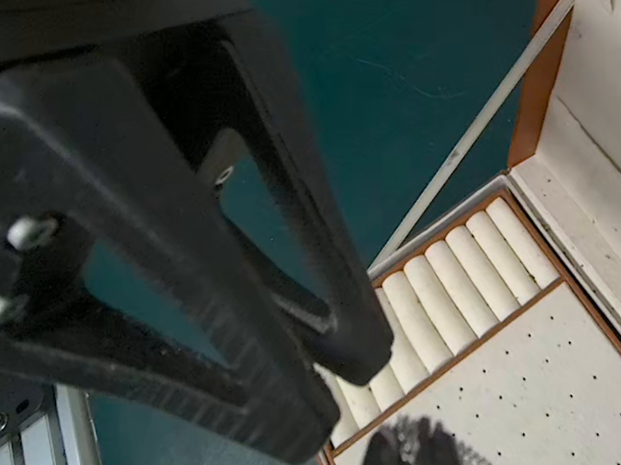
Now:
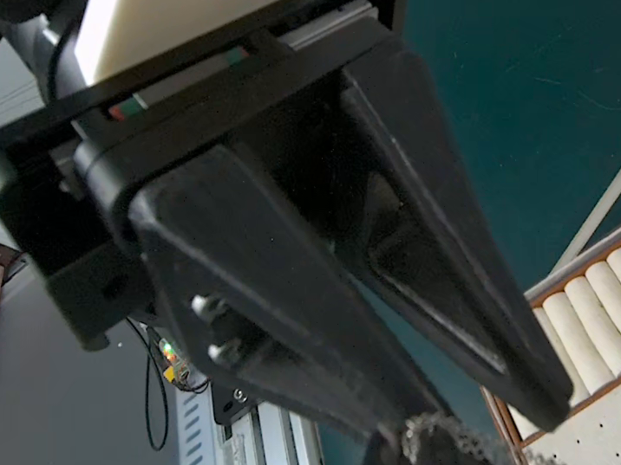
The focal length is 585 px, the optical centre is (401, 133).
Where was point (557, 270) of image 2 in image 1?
[377, 264]
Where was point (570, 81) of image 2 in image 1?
[393, 65]
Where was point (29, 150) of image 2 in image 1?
moved
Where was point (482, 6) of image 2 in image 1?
out of view
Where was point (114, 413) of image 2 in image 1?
out of view
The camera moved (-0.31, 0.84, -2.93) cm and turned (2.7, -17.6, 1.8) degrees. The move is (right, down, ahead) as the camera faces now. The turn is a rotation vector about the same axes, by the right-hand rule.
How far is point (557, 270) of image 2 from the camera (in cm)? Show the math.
Match in image 1: (377, 264)
Lens distortion: small, but non-square pixels can throw off triangulation
Estimated depth: about 35.8 cm
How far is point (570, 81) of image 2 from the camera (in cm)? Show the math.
Match in image 1: (393, 65)
Lens distortion: small
Without the rotation = (393, 65) rotated by (-2.7, 17.6, -1.8) degrees = (576, 88)
Disparity in y = 88 - 81 = 7 px, too small to triangulate
Estimated depth: about 51.0 cm
